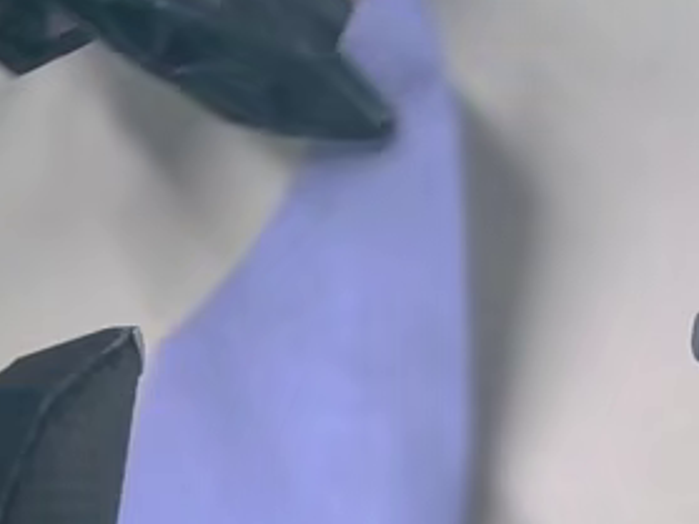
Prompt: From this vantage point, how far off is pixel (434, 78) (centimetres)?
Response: 19.6 cm

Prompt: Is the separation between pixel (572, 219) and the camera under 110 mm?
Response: no

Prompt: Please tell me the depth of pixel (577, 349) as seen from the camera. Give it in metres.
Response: 0.161 m

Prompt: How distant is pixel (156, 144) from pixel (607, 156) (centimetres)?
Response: 10.7 cm

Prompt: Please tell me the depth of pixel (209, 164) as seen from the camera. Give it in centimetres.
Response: 21.7 cm

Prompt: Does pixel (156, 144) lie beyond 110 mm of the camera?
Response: yes

